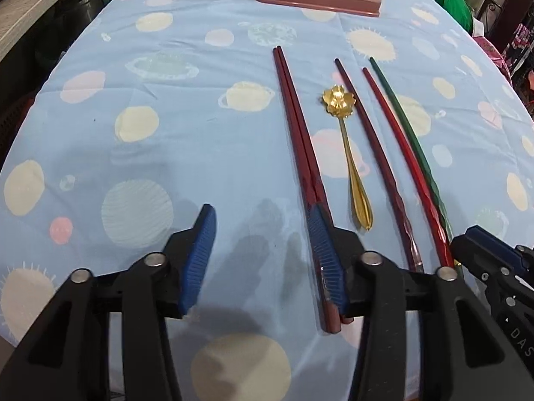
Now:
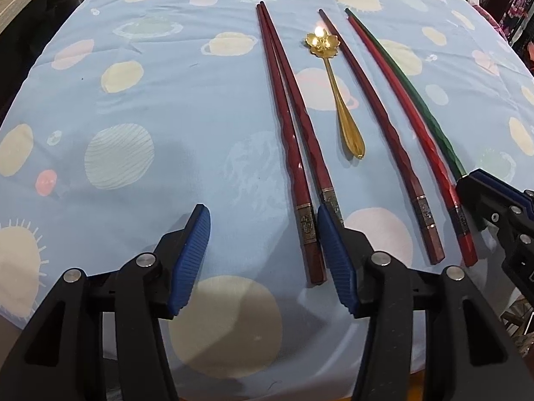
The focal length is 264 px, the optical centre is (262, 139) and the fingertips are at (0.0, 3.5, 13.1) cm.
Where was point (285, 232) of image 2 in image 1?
[299, 295]
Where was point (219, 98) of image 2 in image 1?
[237, 159]
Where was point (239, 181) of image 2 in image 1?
[256, 247]
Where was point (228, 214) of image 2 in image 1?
[245, 276]
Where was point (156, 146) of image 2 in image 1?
[174, 208]
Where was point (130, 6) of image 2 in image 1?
[143, 36]
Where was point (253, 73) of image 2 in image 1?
[270, 133]
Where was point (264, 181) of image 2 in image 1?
[280, 248]
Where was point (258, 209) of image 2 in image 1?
[274, 274]
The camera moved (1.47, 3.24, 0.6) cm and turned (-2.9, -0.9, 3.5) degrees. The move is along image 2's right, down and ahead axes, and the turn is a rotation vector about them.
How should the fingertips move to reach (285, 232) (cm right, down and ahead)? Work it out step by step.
Same point in image 1: (299, 295)
Lens distortion: too large to triangulate
Depth by eye ≈ 12.3 cm
Right of the camera ≈ 1.1 cm
Down from the camera ≈ 4.5 cm
From the fingertips = (right, down, depth) - fingertips = (1.1, 4.5, 12.3) - (0.0, 3.5, 13.1) = (1.1, 1.0, -0.8) cm
Between the fingers? yes
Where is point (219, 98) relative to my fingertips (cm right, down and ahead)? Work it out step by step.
Same point in image 1: (237, 159)
Lens distortion: small
Without the rotation = (237, 159) rotated by (2.9, 0.9, -3.5) degrees = (242, 147)
Parallax in y = 147 - 98 = 49 px
Pixels from centre = 147 - 139 = 8 px
Depth = (focal length * move down - pixels from centre * move ahead) / parallax = (264 * 3.24 - 8 * 0.6) / 49 = (855.36 - 4.8) / 49 = 850.56 / 49 = 17.4 cm
Right of the camera = (x - centre x) * depth / focal length = (219 - 262) * 17.4 / 264 = -2.8 cm
Down from the camera = (y - centre y) * depth / focal length = (98 - 139) * 17.4 / 264 = -2.7 cm
From the fingertips = (right, down, depth) - fingertips = (-2.8, -2.7, 17.4) - (0.0, 3.5, 13.1) = (-2.8, -6.2, 4.3) cm
Between the fingers? no
